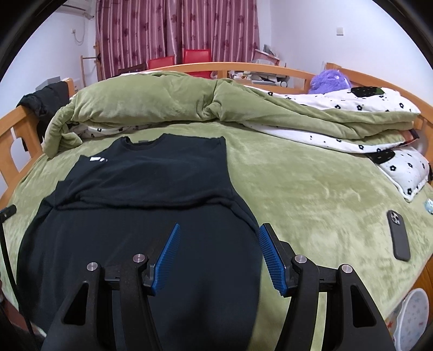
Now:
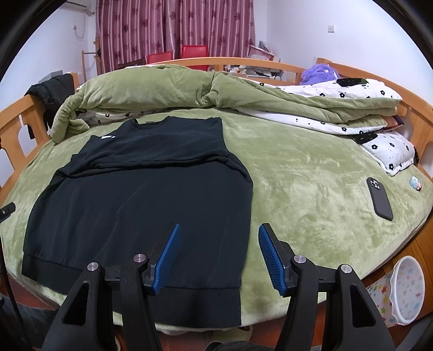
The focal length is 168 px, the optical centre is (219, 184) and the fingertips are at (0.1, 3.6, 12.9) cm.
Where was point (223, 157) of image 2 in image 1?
[226, 200]
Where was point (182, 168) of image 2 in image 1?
[178, 211]
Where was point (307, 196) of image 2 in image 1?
[326, 251]
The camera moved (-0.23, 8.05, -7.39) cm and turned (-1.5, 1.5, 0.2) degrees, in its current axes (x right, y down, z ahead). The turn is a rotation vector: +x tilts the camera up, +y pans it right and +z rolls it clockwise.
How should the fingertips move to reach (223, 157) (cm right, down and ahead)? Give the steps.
Match in image 1: (226, 200)
Lens distortion: small
Without the rotation = (226, 200) rotated by (1.5, -1.5, -0.2) degrees = (222, 196)
Shift in y = 196 - 157 = 39 px
Pixels from centre = 196 - 184 = 12 px
Depth = (focal length × move down - pixels from centre × move ahead) / shift = (168 × 8.05 - 12 × (-7.39)) / 39 = (1352.4 - (-88.68)) / 39 = 1441.08 / 39 = 37.0 cm
Right of the camera ≈ 0.7 cm
Down from the camera ≈ -6.0 cm
Offset = (right, down, depth) - fingertips = (0.7, -6.0, 37.0) - (0.1, 3.6, 12.9) = (0.6, -9.6, 24.1) cm
Between the fingers? no
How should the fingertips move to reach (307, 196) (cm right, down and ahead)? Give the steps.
Match in image 1: (326, 251)
Lens distortion: too large to triangulate
Depth by eye ≈ 30.3 cm
Right of the camera ≈ 17.4 cm
Down from the camera ≈ 2.4 cm
Offset = (right, down, depth) - fingertips = (17.4, 2.4, 30.3) - (0.1, 3.6, 12.9) = (17.3, -1.2, 17.4) cm
Between the fingers? no
